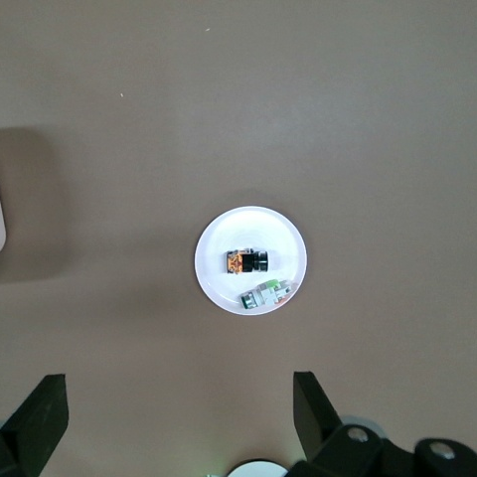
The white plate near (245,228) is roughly 18.5 cm across.
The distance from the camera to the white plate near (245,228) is 63.5 cm.
